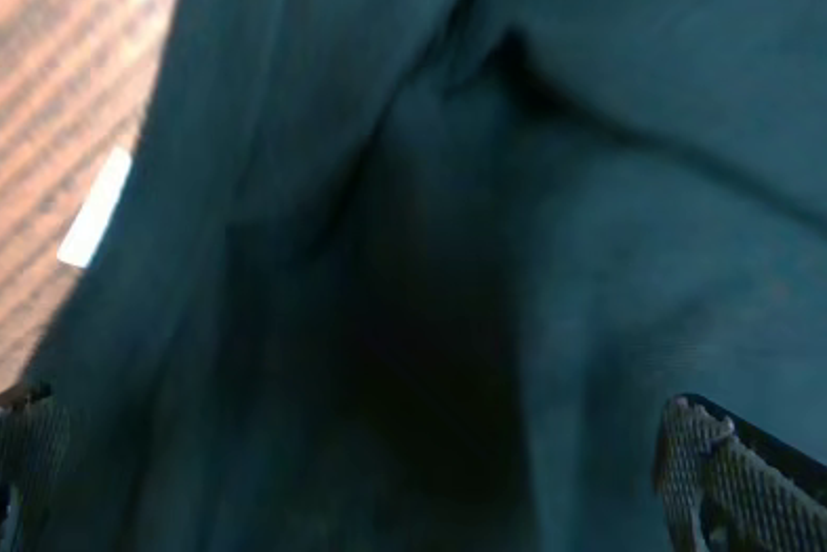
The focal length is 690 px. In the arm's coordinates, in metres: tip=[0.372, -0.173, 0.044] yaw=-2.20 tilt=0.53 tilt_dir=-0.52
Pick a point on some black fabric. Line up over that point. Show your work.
Black fabric: at (586, 148)
Going straight down, the gripper lands at: (370, 354)
Gap right in the image ~ 0.046 m
Gap up in the image ~ 0.044 m
Image right, in the arm's axes = (cos(yaw), sin(yaw)) = (cos(-2.20), sin(-2.20)) = (-0.589, -0.808)
Image up, in the arm's axes = (-sin(yaw), cos(yaw)) = (0.808, -0.589)
Move = gap right * image right + gap up * image up = 0.046 * (-0.589, -0.808) + 0.044 * (0.808, -0.589) = (0.008, -0.063) m
Goal = tip + move = (0.372, -0.173) + (0.008, -0.063) = (0.380, -0.236) m
Distance to move = sqrt(0.008**2 + (-0.063)**2) = 0.064 m
Already lined up (within 0.02 m)? 0.064 >= 0.02, so no
